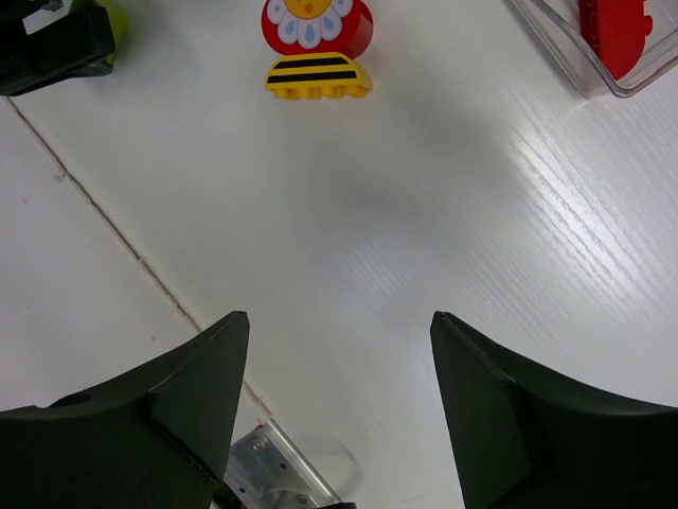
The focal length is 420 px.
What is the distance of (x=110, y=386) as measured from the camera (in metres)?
0.082

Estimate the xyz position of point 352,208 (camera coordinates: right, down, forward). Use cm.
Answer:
(0.4, -3.7, 29.9)

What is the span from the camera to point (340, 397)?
1.128 feet

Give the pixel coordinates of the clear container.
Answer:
(573, 64)

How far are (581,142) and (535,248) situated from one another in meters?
0.069

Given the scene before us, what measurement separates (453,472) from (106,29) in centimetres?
37.6

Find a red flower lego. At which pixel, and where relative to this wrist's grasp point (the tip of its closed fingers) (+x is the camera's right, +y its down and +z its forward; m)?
(318, 23), offset (-0.014, -0.160, 0.095)

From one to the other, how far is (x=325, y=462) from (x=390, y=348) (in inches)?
5.22

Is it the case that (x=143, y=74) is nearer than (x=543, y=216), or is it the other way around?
(x=543, y=216)

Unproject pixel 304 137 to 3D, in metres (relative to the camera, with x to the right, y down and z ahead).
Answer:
(-0.030, -0.087, 0.296)

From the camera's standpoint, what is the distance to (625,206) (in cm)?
24.8

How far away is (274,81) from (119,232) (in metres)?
0.211

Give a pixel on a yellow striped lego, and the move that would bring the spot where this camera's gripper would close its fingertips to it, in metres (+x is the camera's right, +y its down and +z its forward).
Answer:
(318, 73), offset (-0.014, -0.134, 0.102)

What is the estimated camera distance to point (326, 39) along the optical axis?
245 mm

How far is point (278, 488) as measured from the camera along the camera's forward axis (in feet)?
1.152

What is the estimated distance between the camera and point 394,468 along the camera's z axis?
1.138ft

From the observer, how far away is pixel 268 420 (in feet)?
1.218

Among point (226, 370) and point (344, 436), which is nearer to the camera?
point (226, 370)

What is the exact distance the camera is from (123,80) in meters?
0.328

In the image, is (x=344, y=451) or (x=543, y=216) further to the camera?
(x=344, y=451)
